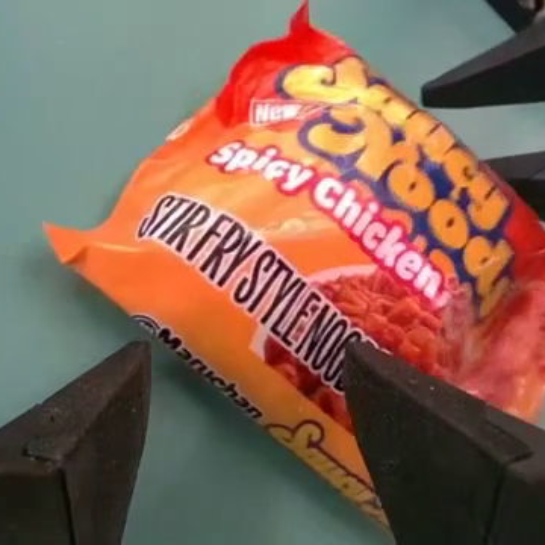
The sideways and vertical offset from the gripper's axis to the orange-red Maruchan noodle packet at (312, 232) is 13 mm to the right and 28 mm up.
